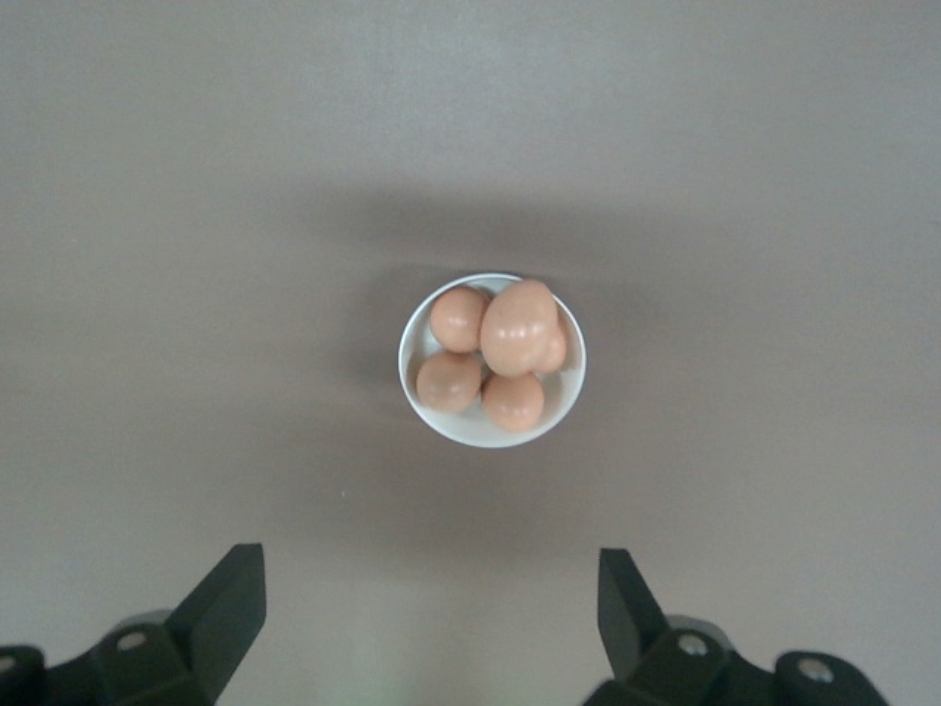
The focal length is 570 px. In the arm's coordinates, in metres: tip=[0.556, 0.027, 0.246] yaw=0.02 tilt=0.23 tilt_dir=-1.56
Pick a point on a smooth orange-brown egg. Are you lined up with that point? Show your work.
Smooth orange-brown egg: at (449, 375)
Spot straight below the gripper: (453, 342)
Offset right in the picture: about -0.003 m
Offset up in the picture: about -0.023 m
Picture right, in the arm's axes = (cos(yaw), sin(yaw)) = (cos(0.02), sin(0.02)) = (1.000, 0.020)
Picture up, in the arm's axes = (-sin(yaw), cos(yaw)) = (-0.020, 1.000)
Move = offset right * picture right + offset up * picture up = -0.003 * (1.000, 0.020) + (-0.023) * (-0.020, 1.000) = (-0.003, -0.023) m
Target = tip + move = (0.556, 0.027) + (-0.003, -0.023) = (0.553, 0.004) m
Length of the move = sqrt((-0.003)^2 + (-0.023)^2) = 0.023 m
Lined up (within 0.02 m)? 0.023 >= 0.02, so no
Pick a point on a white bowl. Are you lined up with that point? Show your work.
White bowl: at (468, 427)
Spot straight below the gripper: (453, 342)
Offset right in the picture: about 0.008 m
Offset up in the picture: about -0.064 m
Picture right, in the arm's axes = (cos(yaw), sin(yaw)) = (cos(0.02), sin(0.02)) = (1.000, 0.020)
Picture up, in the arm's axes = (-sin(yaw), cos(yaw)) = (-0.020, 1.000)
Move = offset right * picture right + offset up * picture up = 0.008 * (1.000, 0.020) + (-0.064) * (-0.020, 1.000) = (0.009, -0.064) m
Target = tip + move = (0.556, 0.027) + (0.009, -0.064) = (0.565, -0.037) m
Length of the move = sqrt(0.009^2 + (-0.064)^2) = 0.065 m
Lined up (within 0.02 m)? 0.065 >= 0.02, so no
